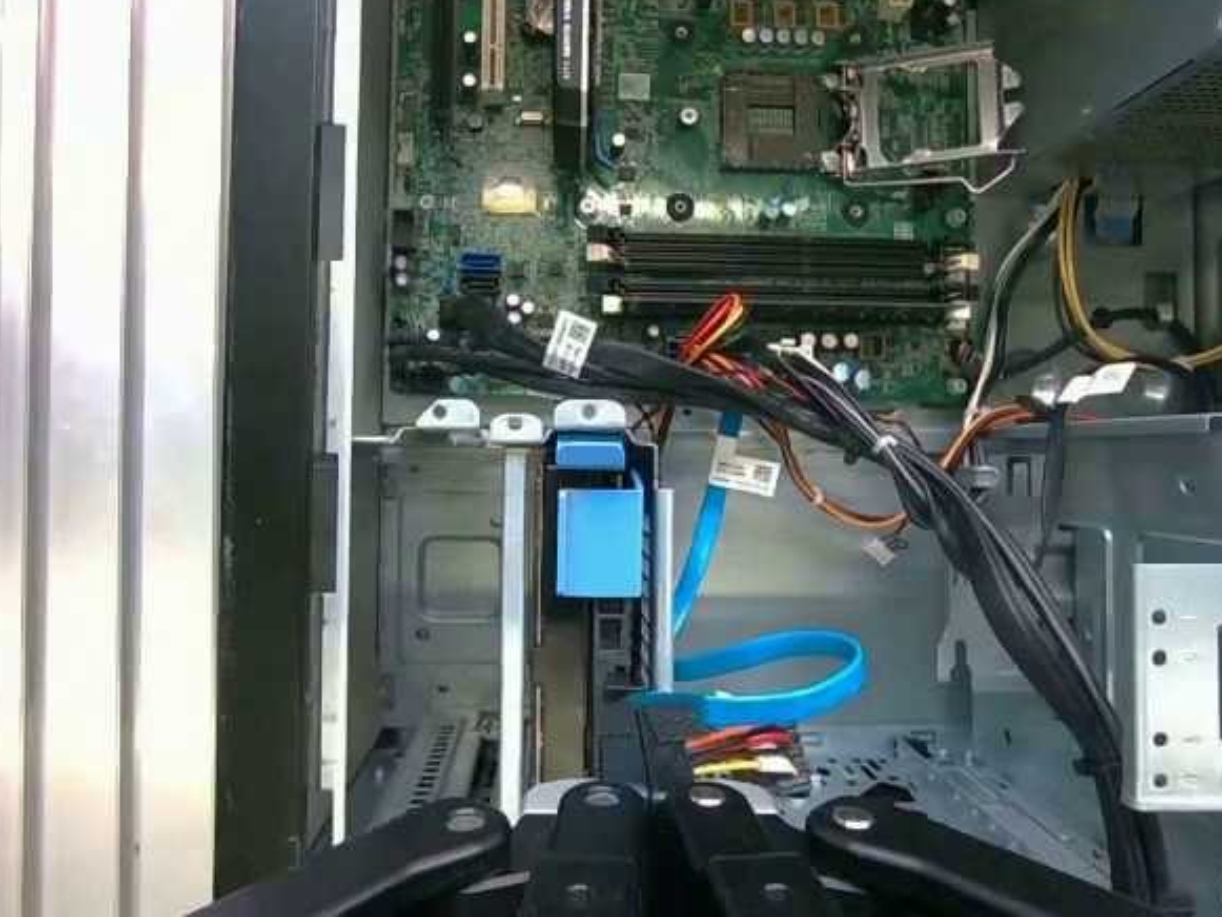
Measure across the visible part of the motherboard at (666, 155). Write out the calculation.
True size ≈ 22.4 cm
Endpoints: (394, 155), (947, 155)
Size in the image = 947 - 394 = 553 px
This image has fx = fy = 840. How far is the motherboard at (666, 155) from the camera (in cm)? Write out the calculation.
Depth = focal length · true size / size in the image = 840 · 22.4 / 553 = 34.0 cm
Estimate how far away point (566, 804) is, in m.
0.113
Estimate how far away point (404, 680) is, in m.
0.350
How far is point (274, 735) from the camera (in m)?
0.181
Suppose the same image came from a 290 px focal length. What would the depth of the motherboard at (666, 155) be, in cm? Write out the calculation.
Depth = focal length · true size / size in the image = 290 · 22.4 / 553 = 11.7 cm
